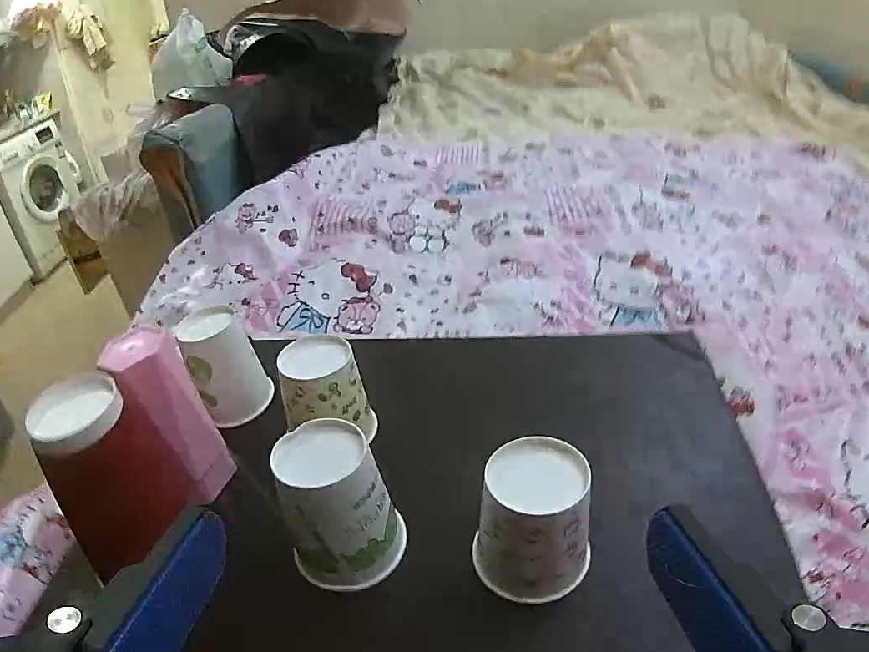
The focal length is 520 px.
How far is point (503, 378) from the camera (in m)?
0.419
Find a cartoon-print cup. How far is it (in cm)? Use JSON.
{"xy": [533, 519], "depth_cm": 22.7}
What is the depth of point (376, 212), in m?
0.685
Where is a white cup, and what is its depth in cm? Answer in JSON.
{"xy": [223, 365], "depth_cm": 36.9}
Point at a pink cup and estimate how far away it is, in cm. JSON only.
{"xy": [169, 411], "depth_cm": 28.8}
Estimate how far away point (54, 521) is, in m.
0.305
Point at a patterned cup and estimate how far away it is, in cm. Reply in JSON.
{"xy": [327, 386], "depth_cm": 33.0}
